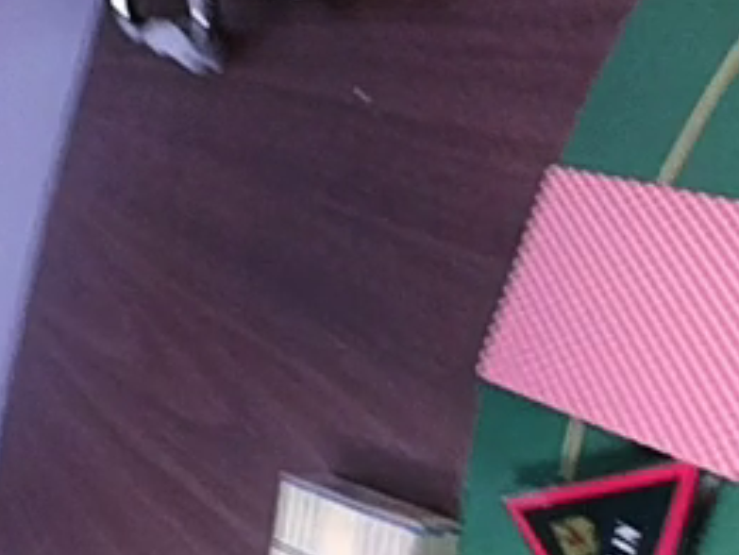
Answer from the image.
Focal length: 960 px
depth at point (731,9) = 0.235 meters
distance camera to point (298,29) = 0.389 meters
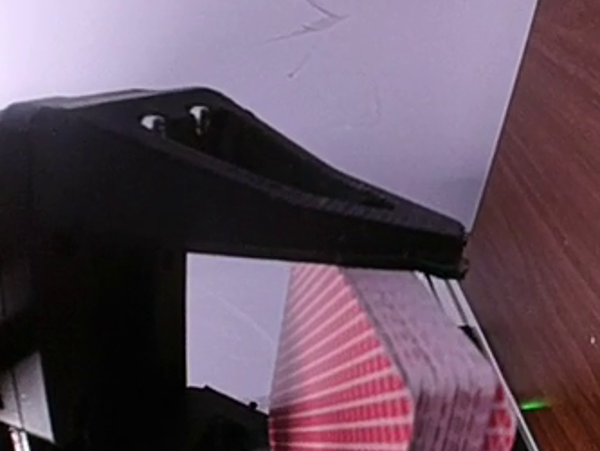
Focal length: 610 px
depth at point (357,394) = 0.090 meters
distance camera to point (4,340) = 0.114 meters
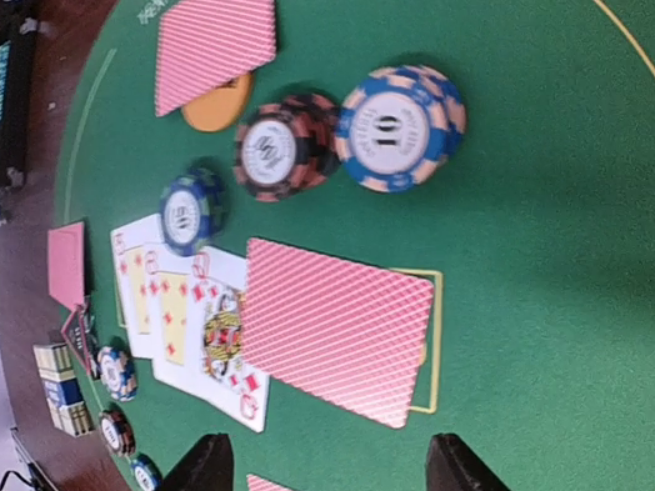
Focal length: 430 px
depth at point (379,46) = 0.150 meters
distance camera to point (346,131) = 0.147 meters
